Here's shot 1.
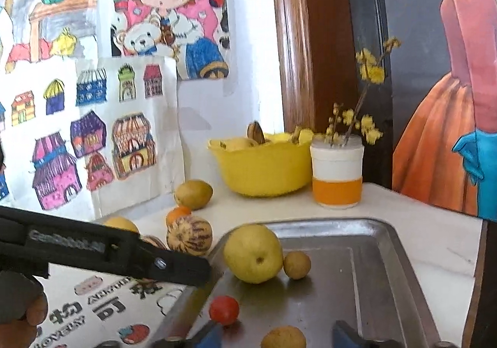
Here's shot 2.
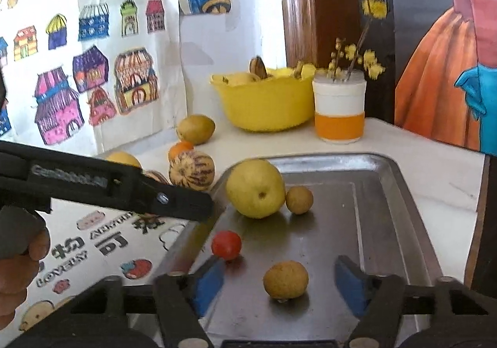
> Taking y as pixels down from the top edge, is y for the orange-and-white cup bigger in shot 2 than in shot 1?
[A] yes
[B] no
[B] no
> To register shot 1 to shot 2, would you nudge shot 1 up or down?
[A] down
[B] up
[B] up
